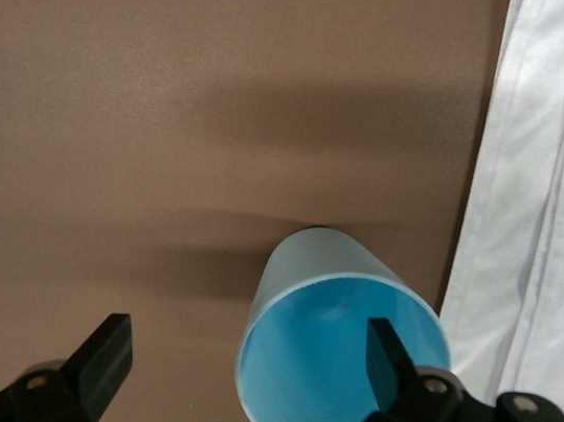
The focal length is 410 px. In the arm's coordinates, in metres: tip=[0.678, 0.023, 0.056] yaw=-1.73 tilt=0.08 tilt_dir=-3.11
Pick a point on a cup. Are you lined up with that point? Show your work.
Cup: pixel (300, 374)
Spot straight below the gripper: (249, 336)
Offset right in the picture ≈ 0.022 m
Offset up in the picture ≈ -0.031 m
Picture right, in the arm's axes = (cos(yaw), sin(yaw)) = (cos(-1.73), sin(-1.73)) = (-0.159, -0.987)
Picture up, in the arm's axes = (-sin(yaw), cos(yaw)) = (0.987, -0.159)
Move = offset right · picture right + offset up · picture up = 0.022 · (-0.159, -0.987) + (-0.031) · (0.987, -0.159) = (-0.034, -0.017) m
Goal = tip + move = (0.678, 0.023) + (-0.034, -0.017) = (0.644, 0.006) m
Distance to move = √((-0.034)² + (-0.017)²) = 0.038 m
Lined up (within 0.02 m)? 0.038 ≥ 0.02, so no
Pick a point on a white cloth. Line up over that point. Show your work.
White cloth: pixel (524, 311)
Spot straight below the gripper: (249, 336)
Offset right in the picture ≈ 0.151 m
Offset up in the picture ≈ -0.024 m (as if seen from straight overhead; perspective puts the point's pixel above the landing spot)
Picture right, in the arm's axes = (cos(yaw), sin(yaw)) = (cos(-1.73), sin(-1.73)) = (-0.159, -0.987)
Picture up, in the arm's axes = (-sin(yaw), cos(yaw)) = (0.987, -0.159)
Move = offset right · picture right + offset up · picture up = 0.151 · (-0.159, -0.987) + (-0.024) · (0.987, -0.159) = (-0.048, -0.145) m
Goal = tip + move = (0.678, 0.023) + (-0.048, -0.145) = (0.630, -0.122) m
Distance to move = √((-0.048)² + (-0.145)²) = 0.153 m
Already lined up (within 0.02 m)? 0.153 ≥ 0.02, so no
